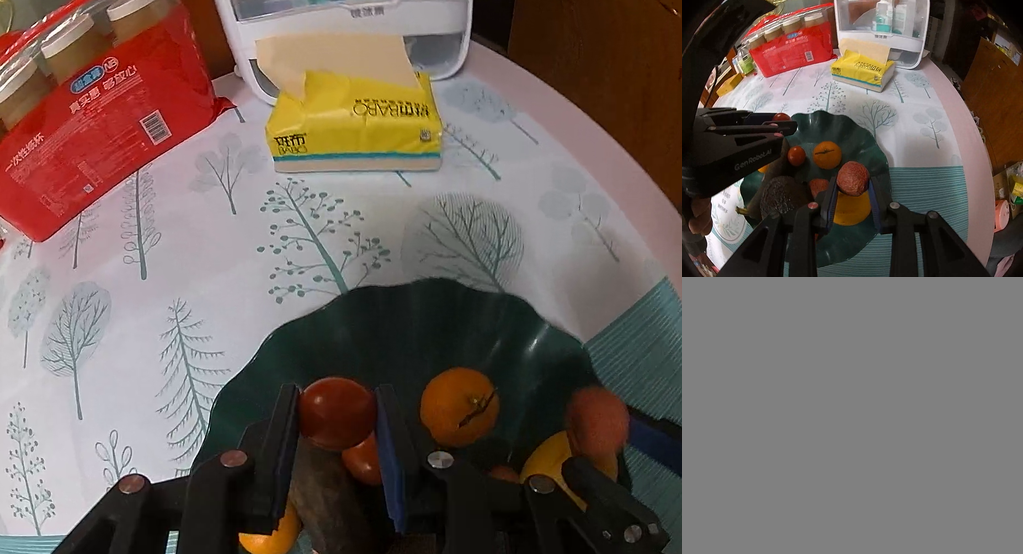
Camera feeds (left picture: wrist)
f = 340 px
I'm trying to figure out if point (525, 326) or the red tomato at (337, 414) is closer to the camera. Which?
A. the red tomato at (337, 414)
B. point (525, 326)
Answer: A
What's the depth of the yellow tissue pack at (356, 127) in this frame?
A. 22.9 cm
B. 48.8 cm
Answer: A
What is the distance between the dark green wavy plate at (444, 323) and the red tomato at (337, 414), measured point to point?
A. 9.9 cm
B. 6.6 cm
Answer: A
How far away from the viewer does the dark green wavy plate at (444, 323) sit?
A. 33.6 cm
B. 17.8 cm
Answer: B
I'm trying to figure out if point (239, 417) or point (196, 228) is closer to the camera. Which?
A. point (196, 228)
B. point (239, 417)
Answer: B
Measure point (239, 417) to the yellow tissue pack at (356, 127), straight line.
A. 20.4 cm
B. 30.8 cm
Answer: A
Please tell me the depth of point (180, 223) as seen from the camera.
A. 26.1 cm
B. 240.0 cm
C. 54.7 cm
D. 114.6 cm
Answer: A
